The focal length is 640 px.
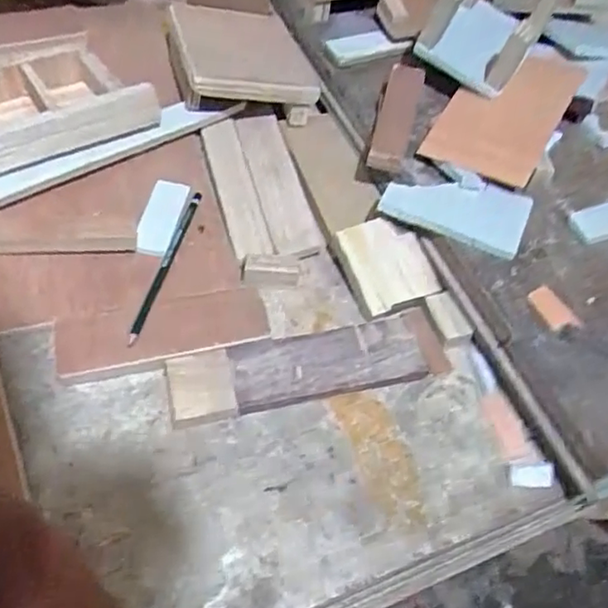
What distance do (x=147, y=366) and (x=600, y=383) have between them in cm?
32.5

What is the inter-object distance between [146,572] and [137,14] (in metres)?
0.553

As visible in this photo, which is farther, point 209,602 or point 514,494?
point 514,494

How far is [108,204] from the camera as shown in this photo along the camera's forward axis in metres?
0.572

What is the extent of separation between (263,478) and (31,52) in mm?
455

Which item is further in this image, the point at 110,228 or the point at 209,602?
the point at 110,228

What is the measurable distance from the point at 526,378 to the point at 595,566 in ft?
3.038

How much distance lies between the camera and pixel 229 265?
529mm

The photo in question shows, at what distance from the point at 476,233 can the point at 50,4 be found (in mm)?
493

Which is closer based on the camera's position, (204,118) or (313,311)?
(313,311)

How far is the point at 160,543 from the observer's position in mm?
421

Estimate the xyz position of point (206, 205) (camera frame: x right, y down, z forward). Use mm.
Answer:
(-86, -87, 568)

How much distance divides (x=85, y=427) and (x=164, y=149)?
269mm

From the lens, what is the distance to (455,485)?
18.20 inches

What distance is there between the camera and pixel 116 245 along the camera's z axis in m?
0.515

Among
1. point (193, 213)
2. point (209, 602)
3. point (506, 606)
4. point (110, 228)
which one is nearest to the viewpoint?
point (209, 602)

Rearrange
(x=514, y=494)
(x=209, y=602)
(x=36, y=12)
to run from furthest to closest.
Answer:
(x=36, y=12), (x=514, y=494), (x=209, y=602)

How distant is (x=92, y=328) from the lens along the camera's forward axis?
0.493 m

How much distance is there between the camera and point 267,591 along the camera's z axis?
411 millimetres

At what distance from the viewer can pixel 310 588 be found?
0.412 m

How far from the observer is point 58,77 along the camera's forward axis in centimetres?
60.5

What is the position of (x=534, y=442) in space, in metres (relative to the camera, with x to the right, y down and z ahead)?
(0.171, 0.103, 0.478)

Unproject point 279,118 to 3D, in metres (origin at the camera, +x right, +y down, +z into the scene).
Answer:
(-0.023, -0.175, 0.610)
